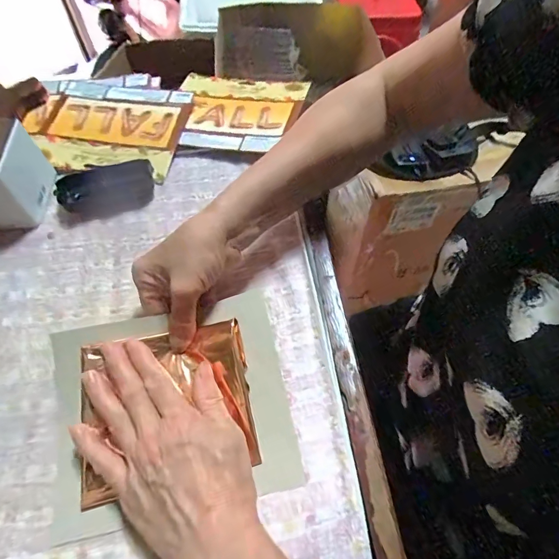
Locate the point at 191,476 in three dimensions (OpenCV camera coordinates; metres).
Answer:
(-0.059, 0.132, 0.244)

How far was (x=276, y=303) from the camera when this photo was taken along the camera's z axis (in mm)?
368

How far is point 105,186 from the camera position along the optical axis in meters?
0.432

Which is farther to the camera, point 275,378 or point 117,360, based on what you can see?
point 275,378

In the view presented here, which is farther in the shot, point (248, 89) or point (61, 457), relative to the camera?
point (248, 89)

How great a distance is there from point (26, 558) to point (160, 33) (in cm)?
181.0

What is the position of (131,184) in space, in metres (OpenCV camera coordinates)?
(-0.178, -0.115, 0.439)

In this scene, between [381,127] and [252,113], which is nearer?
[381,127]

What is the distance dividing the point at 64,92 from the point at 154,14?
1234 mm

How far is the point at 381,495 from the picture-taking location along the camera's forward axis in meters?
0.272

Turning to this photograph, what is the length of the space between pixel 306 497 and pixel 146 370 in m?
0.161

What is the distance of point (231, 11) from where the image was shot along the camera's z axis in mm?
1066

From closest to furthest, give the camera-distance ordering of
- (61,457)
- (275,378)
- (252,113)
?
(61,457)
(275,378)
(252,113)

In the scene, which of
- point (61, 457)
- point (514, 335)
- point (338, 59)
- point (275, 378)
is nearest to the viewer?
point (514, 335)

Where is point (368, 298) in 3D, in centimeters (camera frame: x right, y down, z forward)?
(24.5, 5.3, 99.8)

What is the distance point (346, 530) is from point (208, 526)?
4.11 inches

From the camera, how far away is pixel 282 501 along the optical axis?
0.280 m

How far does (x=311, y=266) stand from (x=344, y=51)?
4.036 ft

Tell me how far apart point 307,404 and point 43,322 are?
0.891 ft

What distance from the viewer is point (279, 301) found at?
1.215 ft

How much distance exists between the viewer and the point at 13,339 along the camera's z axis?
35.5cm

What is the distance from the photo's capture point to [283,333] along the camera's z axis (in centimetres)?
35.3

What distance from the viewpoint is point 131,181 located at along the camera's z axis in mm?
439
